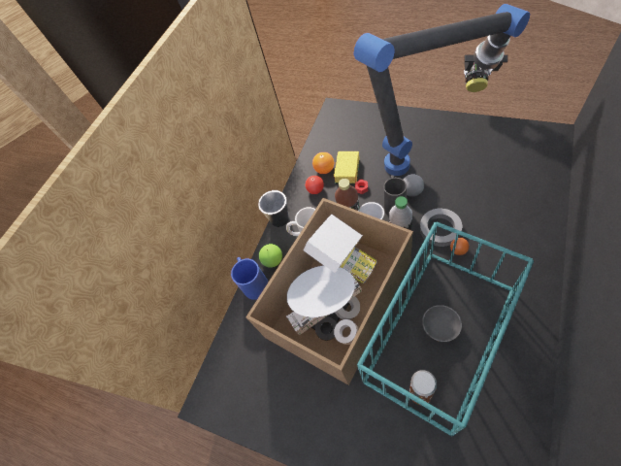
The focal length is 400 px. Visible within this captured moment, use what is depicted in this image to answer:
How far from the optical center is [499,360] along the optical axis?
97.3 cm

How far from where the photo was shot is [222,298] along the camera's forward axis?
1.61 meters

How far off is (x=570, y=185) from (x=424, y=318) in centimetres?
60.7

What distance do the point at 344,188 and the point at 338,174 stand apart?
0.684ft

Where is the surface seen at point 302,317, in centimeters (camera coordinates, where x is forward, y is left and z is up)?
(103.1, 2.1, -21.8)

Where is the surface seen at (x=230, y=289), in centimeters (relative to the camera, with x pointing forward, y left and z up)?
(165.1, 32.9, -23.3)

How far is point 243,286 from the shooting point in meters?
1.09

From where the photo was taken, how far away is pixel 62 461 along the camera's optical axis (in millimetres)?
1882

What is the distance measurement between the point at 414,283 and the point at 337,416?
1.303 ft

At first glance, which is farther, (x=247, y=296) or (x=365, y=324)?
(x=247, y=296)

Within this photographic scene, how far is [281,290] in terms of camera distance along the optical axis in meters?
1.07

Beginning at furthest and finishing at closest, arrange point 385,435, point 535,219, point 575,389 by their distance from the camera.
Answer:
point 535,219, point 385,435, point 575,389

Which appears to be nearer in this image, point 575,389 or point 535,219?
point 575,389

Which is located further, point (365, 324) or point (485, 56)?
point (485, 56)

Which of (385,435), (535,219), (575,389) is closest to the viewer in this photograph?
(575,389)

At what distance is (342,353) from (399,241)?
0.33 metres

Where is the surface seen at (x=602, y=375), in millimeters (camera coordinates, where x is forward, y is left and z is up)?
(702, -509, -248)

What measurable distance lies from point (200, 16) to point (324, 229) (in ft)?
2.33

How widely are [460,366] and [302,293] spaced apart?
0.43 m

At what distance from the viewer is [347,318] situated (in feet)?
3.50

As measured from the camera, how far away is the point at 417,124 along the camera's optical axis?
55.24 inches

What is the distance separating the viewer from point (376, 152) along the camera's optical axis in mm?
1371

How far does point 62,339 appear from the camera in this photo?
0.94 m
